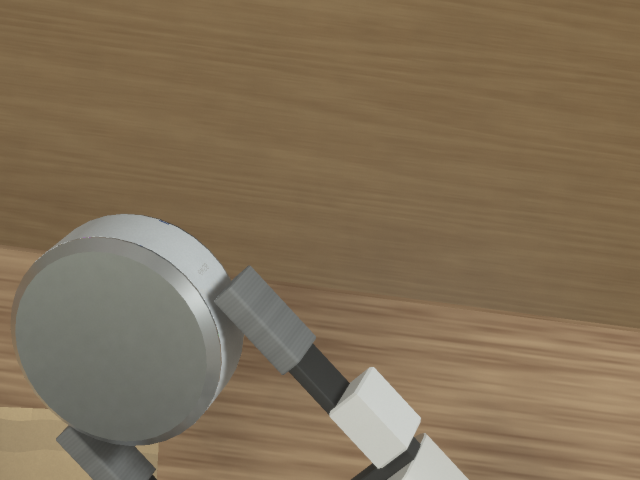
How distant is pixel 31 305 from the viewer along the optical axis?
595 millimetres

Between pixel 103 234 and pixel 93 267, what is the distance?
0.042ft

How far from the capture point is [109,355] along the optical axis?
593 millimetres

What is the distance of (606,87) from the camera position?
5.555ft

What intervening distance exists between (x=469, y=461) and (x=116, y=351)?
0.634 feet

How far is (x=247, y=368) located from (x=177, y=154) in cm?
96.8

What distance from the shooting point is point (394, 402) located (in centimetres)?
59.2

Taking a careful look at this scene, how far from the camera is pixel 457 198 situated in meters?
1.668

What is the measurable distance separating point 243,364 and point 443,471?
143 mm

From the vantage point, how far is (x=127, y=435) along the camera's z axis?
603 mm

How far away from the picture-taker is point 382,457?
582 millimetres

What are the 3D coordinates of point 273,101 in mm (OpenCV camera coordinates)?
(-49, -146, 1674)

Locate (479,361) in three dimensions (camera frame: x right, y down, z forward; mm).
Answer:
(72, 55, 716)

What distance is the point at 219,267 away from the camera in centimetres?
59.9

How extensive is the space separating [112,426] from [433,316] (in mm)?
177

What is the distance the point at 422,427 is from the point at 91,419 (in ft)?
0.557

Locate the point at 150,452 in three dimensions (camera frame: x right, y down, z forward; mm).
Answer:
(-75, 94, 703)

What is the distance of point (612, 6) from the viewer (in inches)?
67.19
